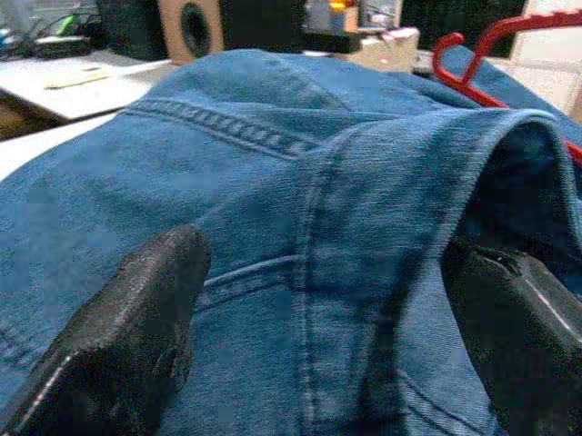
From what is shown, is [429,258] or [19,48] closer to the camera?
[429,258]

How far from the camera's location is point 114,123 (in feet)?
0.57

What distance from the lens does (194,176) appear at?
13.8 centimetres

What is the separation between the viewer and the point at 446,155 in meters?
0.09

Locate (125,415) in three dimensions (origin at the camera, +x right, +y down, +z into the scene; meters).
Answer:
(-0.028, 0.032, 0.061)

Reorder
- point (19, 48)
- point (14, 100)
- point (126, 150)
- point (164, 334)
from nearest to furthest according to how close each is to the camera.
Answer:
point (164, 334) < point (126, 150) < point (14, 100) < point (19, 48)

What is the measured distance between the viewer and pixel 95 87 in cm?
70.0

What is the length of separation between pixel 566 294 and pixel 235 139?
114 millimetres

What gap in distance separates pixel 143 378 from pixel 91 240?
8.2cm

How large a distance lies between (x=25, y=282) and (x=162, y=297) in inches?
3.59

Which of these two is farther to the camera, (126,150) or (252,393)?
(126,150)

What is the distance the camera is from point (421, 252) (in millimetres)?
91

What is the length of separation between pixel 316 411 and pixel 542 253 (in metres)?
0.08

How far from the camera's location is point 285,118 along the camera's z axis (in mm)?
137

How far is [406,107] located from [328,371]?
111mm

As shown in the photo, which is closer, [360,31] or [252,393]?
[252,393]

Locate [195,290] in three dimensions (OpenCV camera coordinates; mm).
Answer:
(-25, 18, 94)

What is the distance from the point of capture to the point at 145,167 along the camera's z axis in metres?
0.15

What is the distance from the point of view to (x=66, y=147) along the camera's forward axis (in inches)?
6.62

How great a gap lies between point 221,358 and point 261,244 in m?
0.04

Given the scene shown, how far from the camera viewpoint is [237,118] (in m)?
0.15

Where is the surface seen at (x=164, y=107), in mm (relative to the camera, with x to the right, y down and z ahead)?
(-58, -51, 165)

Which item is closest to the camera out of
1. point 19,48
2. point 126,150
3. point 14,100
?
point 126,150
